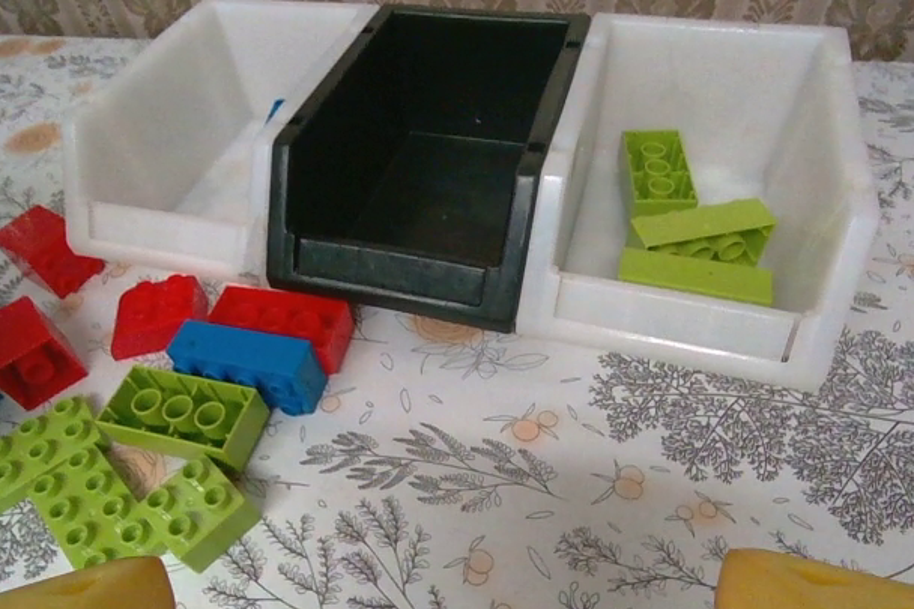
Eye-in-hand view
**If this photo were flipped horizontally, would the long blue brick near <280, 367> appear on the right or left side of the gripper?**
right

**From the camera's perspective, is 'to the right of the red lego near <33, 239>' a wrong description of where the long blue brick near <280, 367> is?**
no

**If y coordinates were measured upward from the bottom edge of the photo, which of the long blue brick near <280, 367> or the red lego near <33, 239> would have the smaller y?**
the long blue brick

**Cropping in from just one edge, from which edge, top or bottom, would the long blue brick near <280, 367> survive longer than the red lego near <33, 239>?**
top

